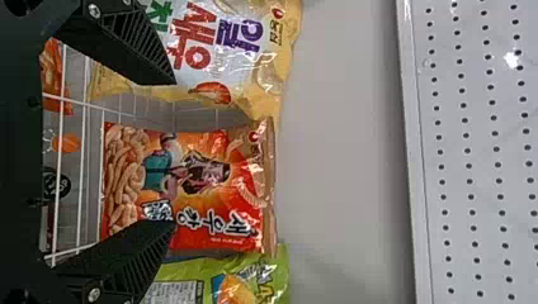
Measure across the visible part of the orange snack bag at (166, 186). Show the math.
Real size ≈ 19.6 cm
Edge pixels: (104, 186), (273, 186)
Size in the image = 273 − 104 = 169 px
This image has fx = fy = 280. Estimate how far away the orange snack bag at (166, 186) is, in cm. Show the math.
Depth = focal length × real size / size in the image = 280 × 19.6 / 169 = 32.5 cm
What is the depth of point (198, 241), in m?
0.328
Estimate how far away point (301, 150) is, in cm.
36.6
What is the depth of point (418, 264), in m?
0.293
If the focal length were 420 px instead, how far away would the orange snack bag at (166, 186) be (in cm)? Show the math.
Depth = focal length × real size / size in the image = 420 × 19.6 / 169 = 48.7 cm
